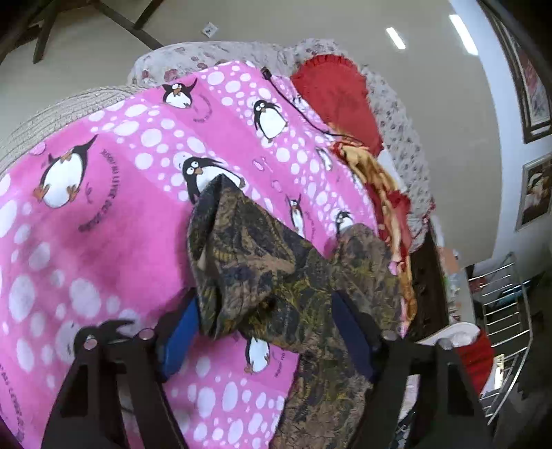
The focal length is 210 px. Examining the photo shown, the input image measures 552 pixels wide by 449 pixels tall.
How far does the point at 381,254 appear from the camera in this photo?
0.365 metres

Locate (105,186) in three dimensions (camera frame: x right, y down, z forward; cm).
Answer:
(-10.2, -3.1, 10.1)

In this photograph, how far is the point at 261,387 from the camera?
153 millimetres

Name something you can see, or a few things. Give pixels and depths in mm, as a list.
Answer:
- pink penguin blanket (103, 225): 95 mm

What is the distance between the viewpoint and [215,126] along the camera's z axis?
0.195 m

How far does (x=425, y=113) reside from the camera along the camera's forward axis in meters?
0.765

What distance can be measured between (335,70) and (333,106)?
0.583 ft

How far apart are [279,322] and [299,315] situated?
0.033 meters

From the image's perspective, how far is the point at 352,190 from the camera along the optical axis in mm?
350

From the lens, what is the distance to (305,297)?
201mm

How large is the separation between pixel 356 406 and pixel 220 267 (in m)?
0.370

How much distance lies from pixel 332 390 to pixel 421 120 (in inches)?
50.65

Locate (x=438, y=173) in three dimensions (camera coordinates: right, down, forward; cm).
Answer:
(112.4, -41.2, 100.4)

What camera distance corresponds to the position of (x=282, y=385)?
0.173 meters

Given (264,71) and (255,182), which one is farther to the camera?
(264,71)

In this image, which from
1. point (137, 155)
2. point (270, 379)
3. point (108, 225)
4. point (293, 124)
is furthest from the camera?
point (293, 124)

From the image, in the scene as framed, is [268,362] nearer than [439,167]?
Yes

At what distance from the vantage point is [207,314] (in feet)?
0.358
